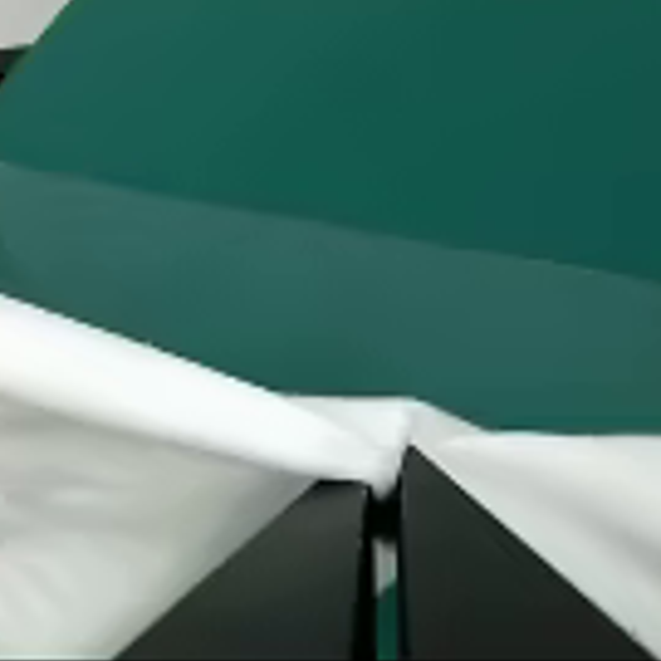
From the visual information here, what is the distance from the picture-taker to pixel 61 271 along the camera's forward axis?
850mm

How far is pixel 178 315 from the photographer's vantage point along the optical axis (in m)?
0.789

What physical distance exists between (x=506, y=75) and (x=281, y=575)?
770mm

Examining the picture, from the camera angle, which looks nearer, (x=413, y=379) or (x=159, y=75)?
(x=413, y=379)

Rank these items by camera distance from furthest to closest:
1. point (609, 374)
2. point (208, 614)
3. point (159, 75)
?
point (159, 75) → point (609, 374) → point (208, 614)

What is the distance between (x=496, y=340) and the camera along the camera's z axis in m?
0.703

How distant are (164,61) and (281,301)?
0.321 meters

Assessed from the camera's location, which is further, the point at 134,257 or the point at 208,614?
the point at 134,257

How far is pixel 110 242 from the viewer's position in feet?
2.810

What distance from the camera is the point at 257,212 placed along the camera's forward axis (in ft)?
2.726

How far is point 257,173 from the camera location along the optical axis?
0.857 meters

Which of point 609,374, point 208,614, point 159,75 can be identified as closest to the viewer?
point 208,614

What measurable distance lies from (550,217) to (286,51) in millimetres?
311

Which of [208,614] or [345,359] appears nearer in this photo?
[208,614]

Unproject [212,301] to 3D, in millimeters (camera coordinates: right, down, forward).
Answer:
(-83, -21, 789)

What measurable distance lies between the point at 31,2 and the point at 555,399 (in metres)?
1.087

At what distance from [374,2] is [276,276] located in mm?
302

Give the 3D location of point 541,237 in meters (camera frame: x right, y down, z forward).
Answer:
(0.139, -0.062, 0.743)

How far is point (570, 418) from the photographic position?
0.654m

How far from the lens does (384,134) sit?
0.845m

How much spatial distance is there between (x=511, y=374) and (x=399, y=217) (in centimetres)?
16.1

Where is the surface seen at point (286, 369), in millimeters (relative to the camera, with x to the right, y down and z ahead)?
(-29, 26, 734)

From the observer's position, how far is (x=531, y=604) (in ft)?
0.379
